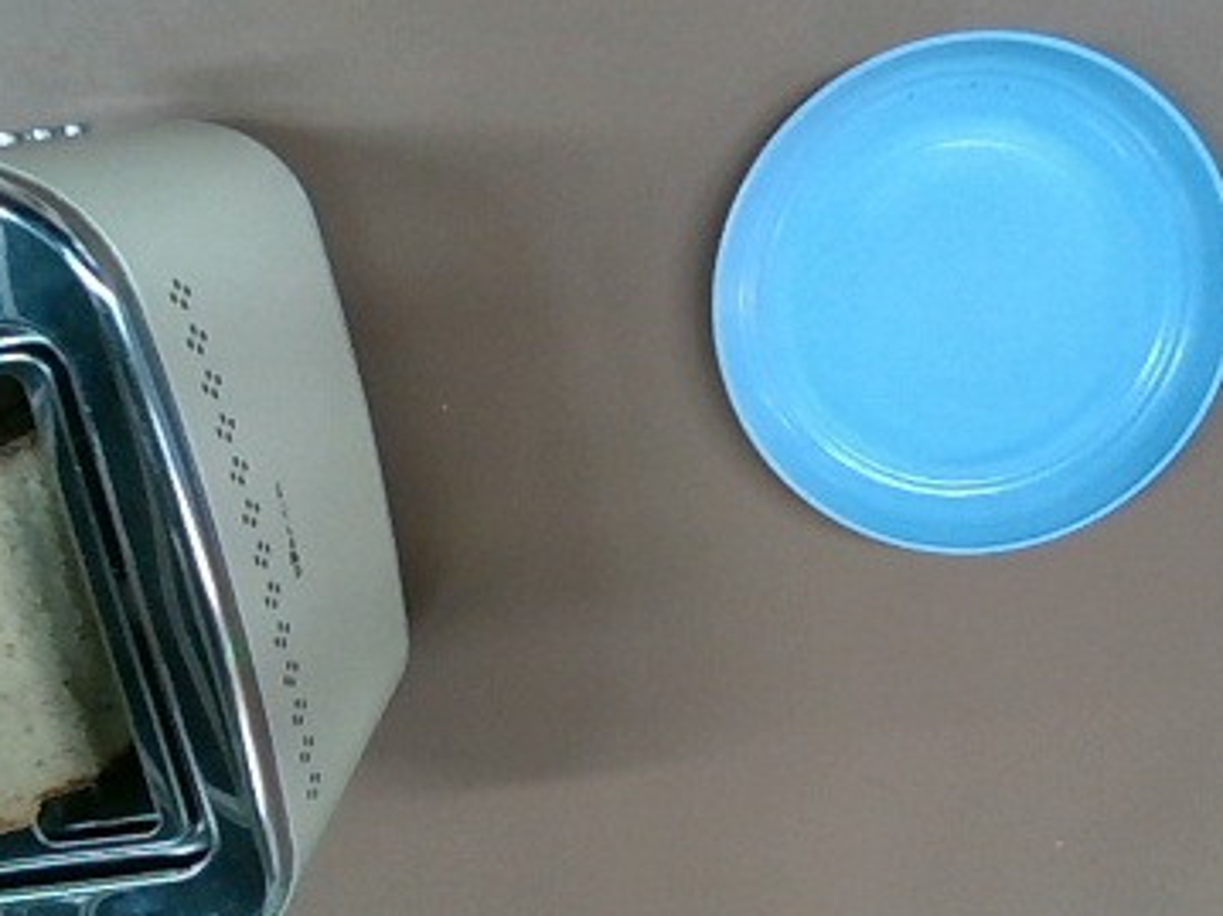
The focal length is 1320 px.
is the blue plate at pixel (x=979, y=287) less than 300 millimeters across Yes.
is the toaster left or right of the blue plate at pixel (x=979, y=287) in this picture? Left.
Which is true of the blue plate at pixel (x=979, y=287) compared with the toaster: it is farther from the camera, or it is closer to the camera? Farther.
